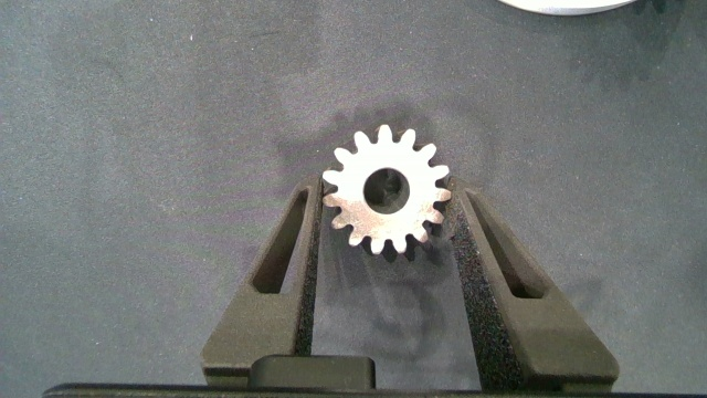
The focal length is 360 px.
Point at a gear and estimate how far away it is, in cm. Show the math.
Position in the image: (387, 155)
Opposite edges: (383, 125), (389, 239)
Size in the image = √((389 − 383)² + (239 − 125)²) = 114 px
Actual size ≈ 3.9 cm
Depth = focal length × actual size ÷ size in the image = 360 × 3.9 ÷ 114 = 12.3 cm
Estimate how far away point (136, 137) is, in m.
0.136
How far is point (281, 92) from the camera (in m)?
0.136
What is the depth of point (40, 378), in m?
0.147
